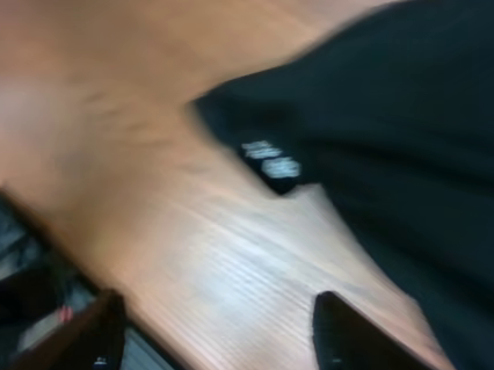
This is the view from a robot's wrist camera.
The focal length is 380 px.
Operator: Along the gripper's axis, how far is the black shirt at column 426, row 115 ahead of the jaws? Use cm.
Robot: Looks like 17.8 centimeters.
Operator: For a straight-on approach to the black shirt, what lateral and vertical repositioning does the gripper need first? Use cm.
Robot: 14.1 centimeters right and 0.0 centimeters up.
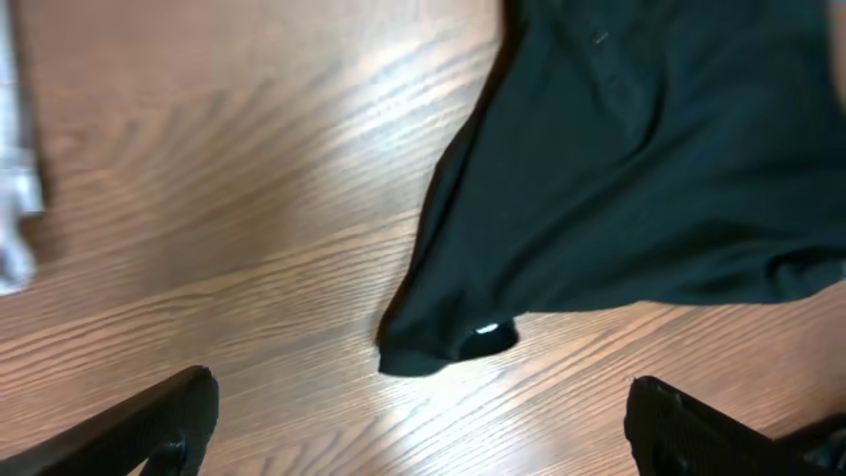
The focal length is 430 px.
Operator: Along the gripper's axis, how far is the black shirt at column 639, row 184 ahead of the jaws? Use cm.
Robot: Looks like 27.9 centimeters.
